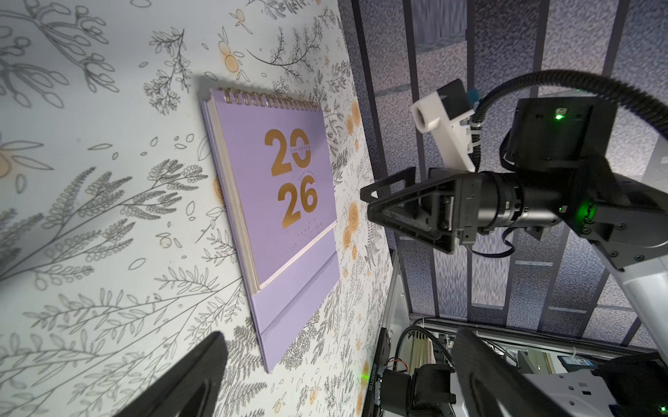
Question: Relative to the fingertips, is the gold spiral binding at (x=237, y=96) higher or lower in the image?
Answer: Higher

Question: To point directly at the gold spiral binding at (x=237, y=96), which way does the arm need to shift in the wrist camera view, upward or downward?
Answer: Up

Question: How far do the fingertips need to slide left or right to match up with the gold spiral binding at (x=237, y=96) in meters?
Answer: 0.079 meters left

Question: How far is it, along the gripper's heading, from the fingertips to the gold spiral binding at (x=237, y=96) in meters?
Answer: 0.140 meters

